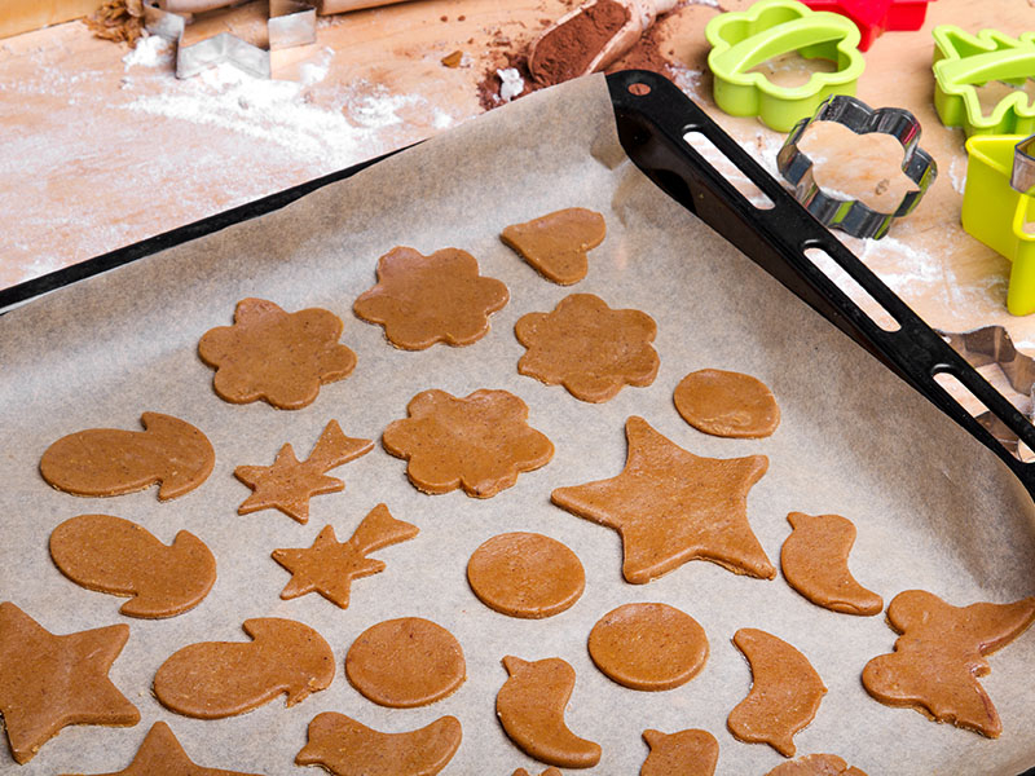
breadth of the circle-shaped cookie located at x=405, y=662	4.0cm
object length the star-shaped cookie located at x=675, y=507	7.6cm
the metal cookie cutter located at x=858, y=124 width, estimated	5.9cm
the circle-shaped cookie located at x=405, y=662 range from camera	55.6cm
